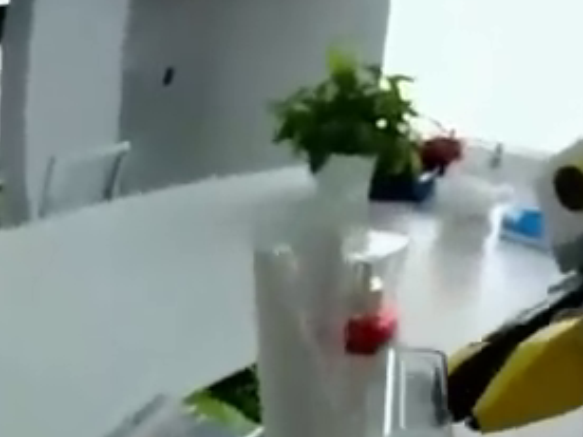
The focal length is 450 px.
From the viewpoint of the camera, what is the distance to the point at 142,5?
121.43 inches

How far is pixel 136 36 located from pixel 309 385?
11.679 feet

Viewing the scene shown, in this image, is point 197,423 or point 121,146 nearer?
point 197,423

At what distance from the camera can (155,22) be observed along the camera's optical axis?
303.6 cm

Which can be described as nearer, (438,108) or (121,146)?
(121,146)

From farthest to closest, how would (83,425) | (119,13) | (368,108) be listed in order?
(119,13), (368,108), (83,425)

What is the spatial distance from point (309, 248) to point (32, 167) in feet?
8.705

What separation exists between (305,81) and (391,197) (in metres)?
1.600

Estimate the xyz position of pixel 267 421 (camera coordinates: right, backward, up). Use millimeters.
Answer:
(-12, -162, -77)

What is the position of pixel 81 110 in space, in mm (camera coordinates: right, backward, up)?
(-1295, -2482, 707)

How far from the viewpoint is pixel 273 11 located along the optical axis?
2579 mm

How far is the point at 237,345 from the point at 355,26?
2.299 meters

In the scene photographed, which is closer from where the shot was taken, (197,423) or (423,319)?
(197,423)

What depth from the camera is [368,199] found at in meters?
1.132

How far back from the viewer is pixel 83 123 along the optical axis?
2517 millimetres

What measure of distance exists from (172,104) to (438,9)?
6.052 ft

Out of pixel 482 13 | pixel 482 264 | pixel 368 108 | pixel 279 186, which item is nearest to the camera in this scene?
pixel 482 264

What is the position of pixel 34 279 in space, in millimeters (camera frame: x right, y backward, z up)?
(-399, -605, -67)

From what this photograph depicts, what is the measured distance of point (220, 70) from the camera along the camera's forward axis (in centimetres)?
282.2

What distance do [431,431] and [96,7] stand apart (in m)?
2.896

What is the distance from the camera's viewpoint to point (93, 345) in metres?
0.425

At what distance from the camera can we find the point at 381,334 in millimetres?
196

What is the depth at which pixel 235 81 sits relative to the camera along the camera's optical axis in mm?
2783
